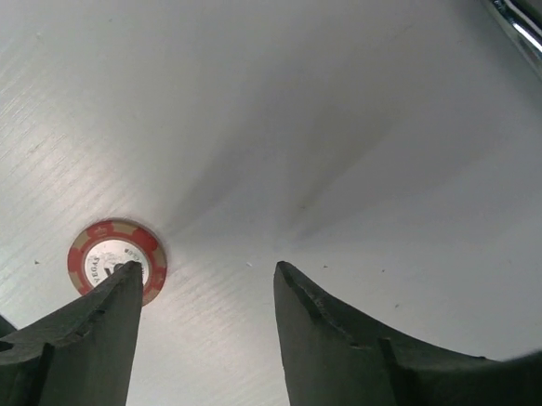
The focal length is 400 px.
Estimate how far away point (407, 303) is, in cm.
17.0
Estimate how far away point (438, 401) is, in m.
0.05
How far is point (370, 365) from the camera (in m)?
0.06
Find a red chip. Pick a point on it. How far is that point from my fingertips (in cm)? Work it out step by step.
Where the fingertips would meet: pixel (208, 268), depth ≈ 14.9 cm
Red chip: pixel (114, 242), depth ≈ 15.9 cm
Forward = object depth - fingertip depth = 15.9 - 14.9 = 1.0 cm
Right of the fingertips ≈ -3.7 cm
Down from the fingertips ≈ -0.9 cm
Total distance = sqrt(forward^2 + right^2 + down^2) = sqrt(1.0^2 + (-3.7)^2 + (-0.9)^2) = 3.9 cm
